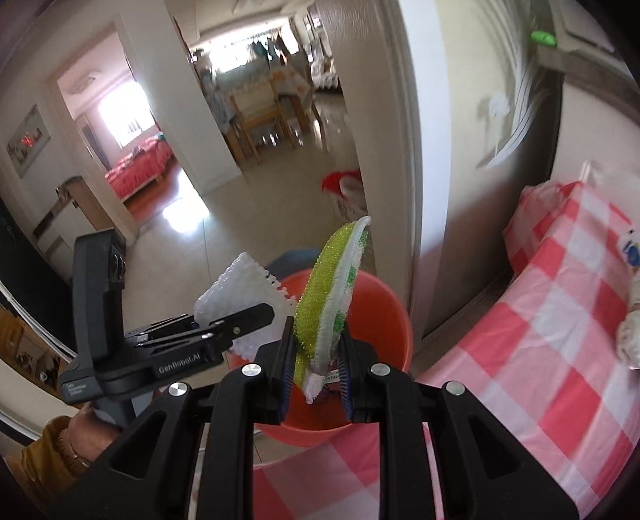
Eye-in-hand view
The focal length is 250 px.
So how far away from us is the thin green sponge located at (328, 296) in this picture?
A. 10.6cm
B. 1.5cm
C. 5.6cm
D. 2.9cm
A
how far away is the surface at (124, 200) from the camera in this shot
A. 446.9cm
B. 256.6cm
B
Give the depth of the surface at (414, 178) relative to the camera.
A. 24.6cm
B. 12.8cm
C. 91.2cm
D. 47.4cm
A
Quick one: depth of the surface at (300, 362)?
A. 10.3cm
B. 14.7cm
A
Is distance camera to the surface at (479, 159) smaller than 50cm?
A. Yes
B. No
A
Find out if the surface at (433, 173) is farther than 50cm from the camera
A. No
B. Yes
A
